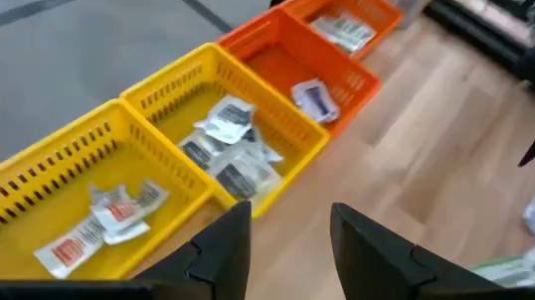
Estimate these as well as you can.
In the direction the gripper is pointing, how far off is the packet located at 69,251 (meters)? 0.108
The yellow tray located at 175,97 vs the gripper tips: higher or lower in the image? Higher.
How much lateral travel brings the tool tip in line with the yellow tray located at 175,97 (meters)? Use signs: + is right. -0.100
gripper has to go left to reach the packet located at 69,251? Yep.
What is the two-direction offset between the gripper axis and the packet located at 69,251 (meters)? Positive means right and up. (-0.158, -0.088)
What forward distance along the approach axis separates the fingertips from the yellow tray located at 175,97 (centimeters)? 22.8
